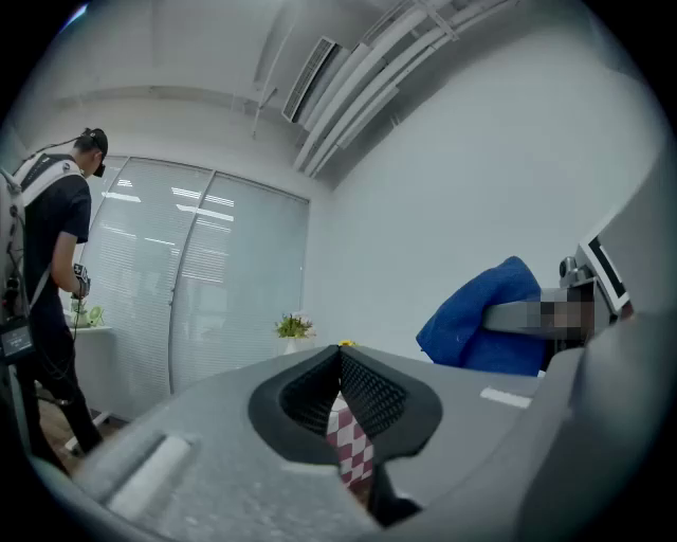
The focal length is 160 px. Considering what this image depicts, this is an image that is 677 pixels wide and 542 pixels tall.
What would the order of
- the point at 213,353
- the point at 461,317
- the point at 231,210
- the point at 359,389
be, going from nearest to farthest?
the point at 359,389 → the point at 461,317 → the point at 213,353 → the point at 231,210

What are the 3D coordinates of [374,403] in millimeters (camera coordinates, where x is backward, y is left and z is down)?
(-68, -19, 71)

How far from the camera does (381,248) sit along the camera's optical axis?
1.078 metres

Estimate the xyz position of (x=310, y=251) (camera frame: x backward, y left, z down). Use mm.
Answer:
(-1603, 286, -174)

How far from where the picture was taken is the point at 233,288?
1.140 m

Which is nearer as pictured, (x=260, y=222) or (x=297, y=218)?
(x=260, y=222)

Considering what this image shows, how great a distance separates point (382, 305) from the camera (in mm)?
980

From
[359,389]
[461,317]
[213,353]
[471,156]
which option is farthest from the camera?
[213,353]

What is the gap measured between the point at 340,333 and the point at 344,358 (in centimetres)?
124.9

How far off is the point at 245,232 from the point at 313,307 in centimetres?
93.1

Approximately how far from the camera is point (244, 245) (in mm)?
1262

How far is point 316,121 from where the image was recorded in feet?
4.024

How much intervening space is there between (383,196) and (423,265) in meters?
0.654

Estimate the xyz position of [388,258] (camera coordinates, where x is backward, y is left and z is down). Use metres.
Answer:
(-1.010, -0.327, -0.063)

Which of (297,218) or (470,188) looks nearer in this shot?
(470,188)

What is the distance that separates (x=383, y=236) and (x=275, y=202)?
1148 millimetres

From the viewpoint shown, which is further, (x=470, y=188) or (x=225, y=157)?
(x=225, y=157)

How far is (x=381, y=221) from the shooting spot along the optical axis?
112.4cm

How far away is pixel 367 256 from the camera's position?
1174 millimetres

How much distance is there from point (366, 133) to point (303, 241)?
4.974 ft

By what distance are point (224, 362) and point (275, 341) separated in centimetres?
44.2

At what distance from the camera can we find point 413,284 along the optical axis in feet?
2.719

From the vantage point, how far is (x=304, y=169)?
1.780m
